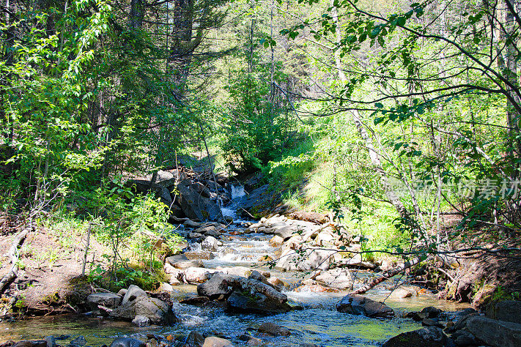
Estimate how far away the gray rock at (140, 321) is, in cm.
539.1
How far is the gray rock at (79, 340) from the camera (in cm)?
430.5
